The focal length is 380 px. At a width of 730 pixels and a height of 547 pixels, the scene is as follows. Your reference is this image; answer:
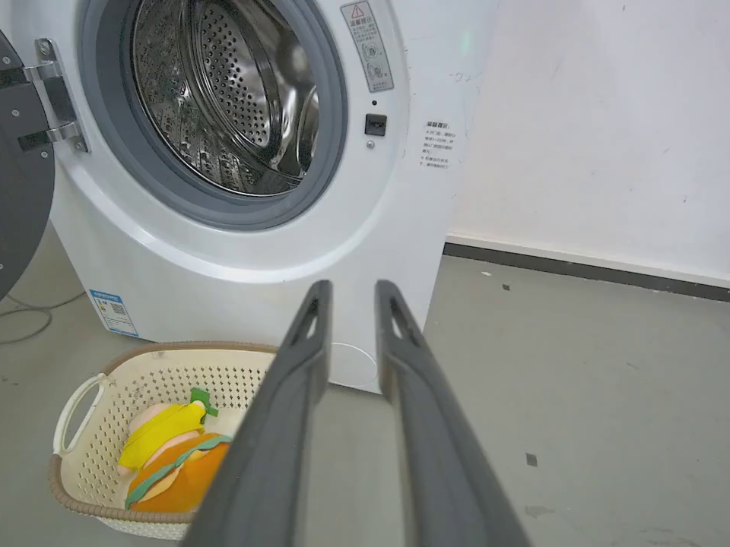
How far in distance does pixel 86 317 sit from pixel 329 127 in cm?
73.8

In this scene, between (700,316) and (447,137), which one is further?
(700,316)

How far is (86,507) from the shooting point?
37.4 cm

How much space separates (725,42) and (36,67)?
1096 mm

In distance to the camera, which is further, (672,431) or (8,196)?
(672,431)

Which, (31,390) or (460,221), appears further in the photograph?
(460,221)

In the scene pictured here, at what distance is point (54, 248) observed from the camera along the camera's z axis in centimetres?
97.4

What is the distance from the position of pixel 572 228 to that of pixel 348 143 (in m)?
0.735

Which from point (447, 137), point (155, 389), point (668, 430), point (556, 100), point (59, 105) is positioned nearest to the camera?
point (447, 137)

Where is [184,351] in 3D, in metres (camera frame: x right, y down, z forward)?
(-0.276, 0.119, 0.553)

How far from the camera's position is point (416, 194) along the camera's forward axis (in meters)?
0.415

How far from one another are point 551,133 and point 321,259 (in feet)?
2.035

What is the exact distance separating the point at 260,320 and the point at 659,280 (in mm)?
996

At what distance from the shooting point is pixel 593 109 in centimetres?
77.2

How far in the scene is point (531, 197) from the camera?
2.966ft

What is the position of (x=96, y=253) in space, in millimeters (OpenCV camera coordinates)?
(-438, -33, 579)

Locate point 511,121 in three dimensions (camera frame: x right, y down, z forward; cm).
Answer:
(31.6, -32.8, 81.4)

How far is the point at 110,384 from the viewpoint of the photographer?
50.3cm

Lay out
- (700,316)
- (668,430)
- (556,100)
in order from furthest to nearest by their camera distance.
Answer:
(700,316), (556,100), (668,430)

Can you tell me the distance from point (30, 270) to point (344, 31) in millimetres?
1030

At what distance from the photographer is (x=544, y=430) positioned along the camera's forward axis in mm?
651

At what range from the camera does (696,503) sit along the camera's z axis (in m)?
0.562

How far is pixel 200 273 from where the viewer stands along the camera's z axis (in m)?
0.557
